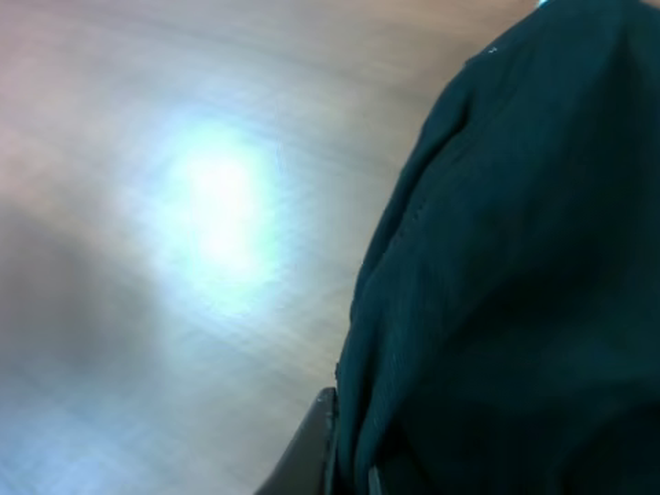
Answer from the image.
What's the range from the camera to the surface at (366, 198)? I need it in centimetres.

23.6 centimetres

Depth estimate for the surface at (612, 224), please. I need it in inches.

8.3 inches

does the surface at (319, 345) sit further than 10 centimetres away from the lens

Yes

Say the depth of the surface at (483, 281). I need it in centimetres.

21.4 centimetres

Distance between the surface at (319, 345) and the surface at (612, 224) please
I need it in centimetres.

15.7 centimetres

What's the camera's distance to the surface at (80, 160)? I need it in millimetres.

288 millimetres

